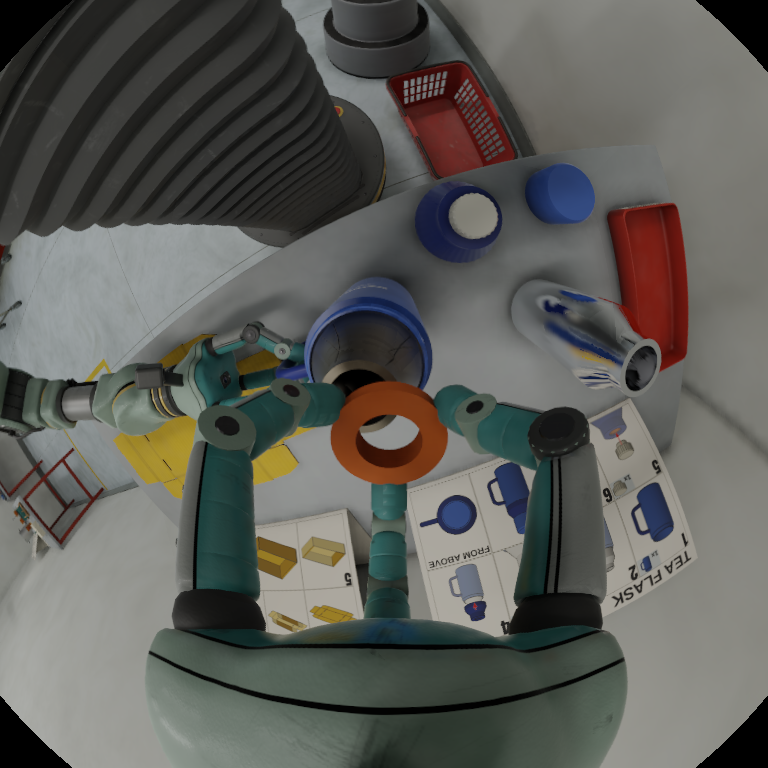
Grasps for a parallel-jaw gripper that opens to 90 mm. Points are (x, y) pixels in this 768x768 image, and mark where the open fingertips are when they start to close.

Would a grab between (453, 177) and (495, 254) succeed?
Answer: Yes

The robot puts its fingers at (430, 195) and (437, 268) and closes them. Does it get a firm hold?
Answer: No

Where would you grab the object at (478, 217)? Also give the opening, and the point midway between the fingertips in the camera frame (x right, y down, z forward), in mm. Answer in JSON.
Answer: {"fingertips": [[433, 184], [478, 264]], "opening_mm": 90, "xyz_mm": [69, -152, 250]}

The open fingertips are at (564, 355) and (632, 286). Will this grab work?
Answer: No

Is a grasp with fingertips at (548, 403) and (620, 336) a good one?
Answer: No

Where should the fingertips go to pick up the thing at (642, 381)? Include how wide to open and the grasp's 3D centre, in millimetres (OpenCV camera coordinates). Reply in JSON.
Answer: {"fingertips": [[611, 297], [617, 396]], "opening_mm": 89, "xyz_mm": [183, -26, 184]}

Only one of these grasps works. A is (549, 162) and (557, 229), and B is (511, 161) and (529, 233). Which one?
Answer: A

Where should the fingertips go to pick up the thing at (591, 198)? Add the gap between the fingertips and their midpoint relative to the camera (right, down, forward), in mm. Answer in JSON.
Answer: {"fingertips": [[543, 160], [568, 231]], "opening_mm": 90, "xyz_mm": [199, -216, 254]}

